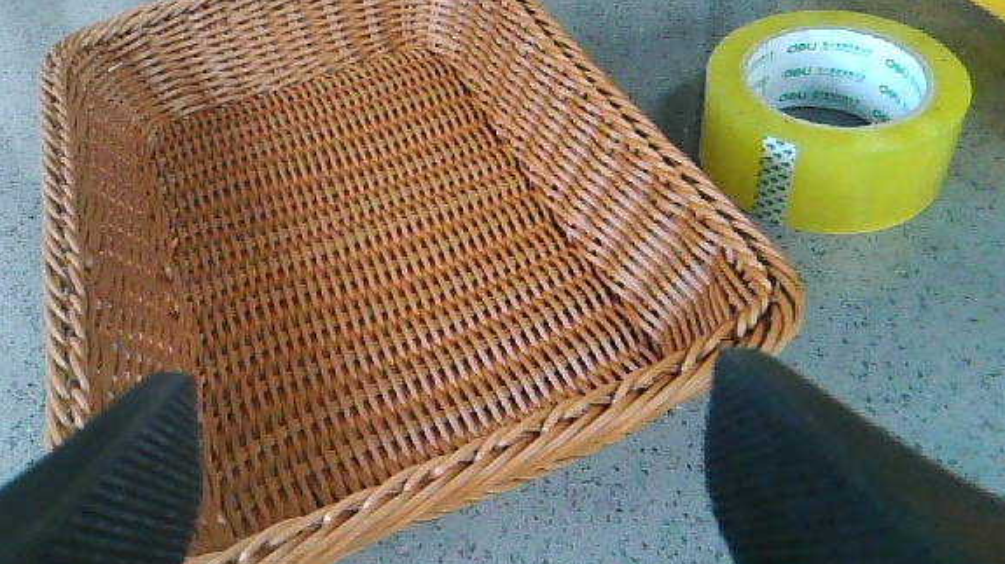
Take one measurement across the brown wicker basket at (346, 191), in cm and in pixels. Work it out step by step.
True size ~ 23.8 cm
Edge pixels: (50, 365), (637, 111)
Apparent size = sqrt((637 - 50)**2 + (365 - 111)**2) = 640 px
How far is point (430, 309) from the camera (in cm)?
35.9
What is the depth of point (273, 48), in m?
0.488
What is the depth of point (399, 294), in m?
0.370
